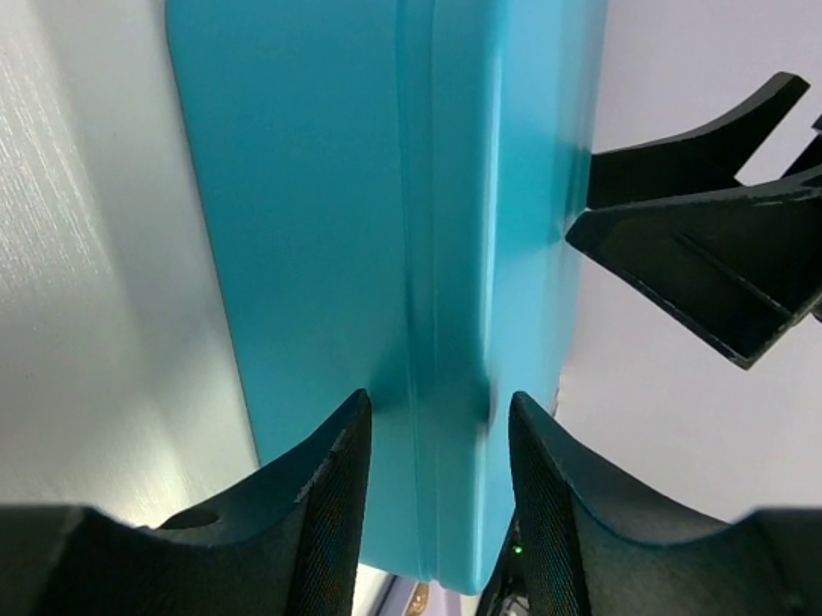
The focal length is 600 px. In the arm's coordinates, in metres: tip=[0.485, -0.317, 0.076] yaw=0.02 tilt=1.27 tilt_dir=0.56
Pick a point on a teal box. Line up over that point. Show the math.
Teal box: at (387, 117)
Spot straight below the gripper: (438, 402)
Offset right in the picture ≈ -0.013 m
Offset up in the picture ≈ 0.067 m
Picture right, in the arm's axes = (cos(yaw), sin(yaw)) = (cos(0.02), sin(0.02)) = (1.000, 0.020)
Picture up, in the arm's axes = (-sin(yaw), cos(yaw)) = (-0.020, 1.000)
Move = offset right * picture right + offset up * picture up = -0.013 * (1.000, 0.020) + 0.067 * (-0.020, 1.000) = (-0.014, 0.067) m
New position = tip + move = (0.485, -0.317) + (-0.014, 0.067) = (0.471, -0.250) m
Distance to move = sqrt((-0.014)^2 + 0.067^2) = 0.068 m
Lined up to begin with (within 0.02 m)? 0.068 >= 0.02, so no
